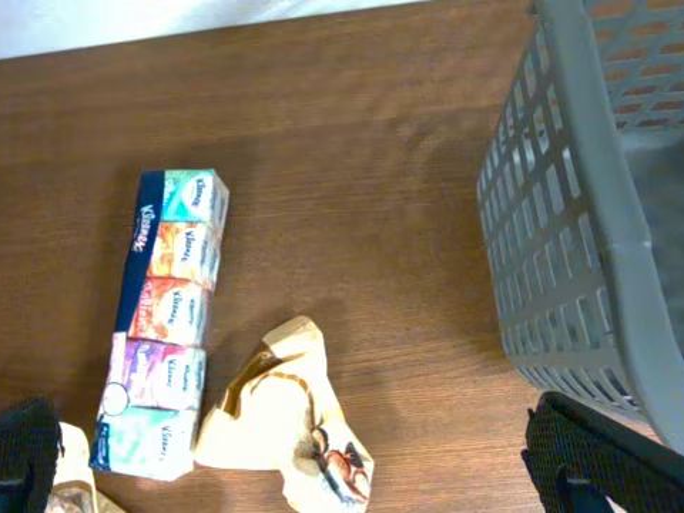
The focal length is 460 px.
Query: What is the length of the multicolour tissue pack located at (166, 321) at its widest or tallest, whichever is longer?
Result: 0.265 m
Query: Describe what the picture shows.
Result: A brown wooden surface holds a colourful row of Kleenex tissue packs, crumpled beige wrappers and a grey plastic basket, with dark gripper fingers at the lower edges.
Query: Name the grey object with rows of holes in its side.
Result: A plastic basket.
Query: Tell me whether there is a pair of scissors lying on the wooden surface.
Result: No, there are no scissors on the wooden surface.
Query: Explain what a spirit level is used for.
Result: A spirit level is used to check whether a surface is perfectly horizontal or vertical.
